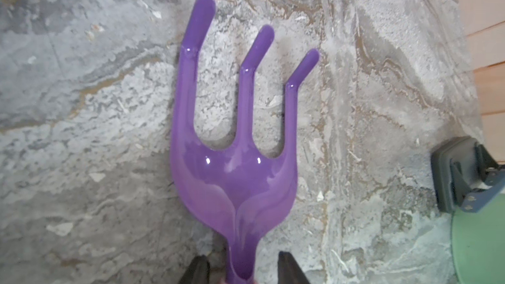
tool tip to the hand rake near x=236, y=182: 3.3 centimetres
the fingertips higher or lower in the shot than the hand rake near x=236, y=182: lower
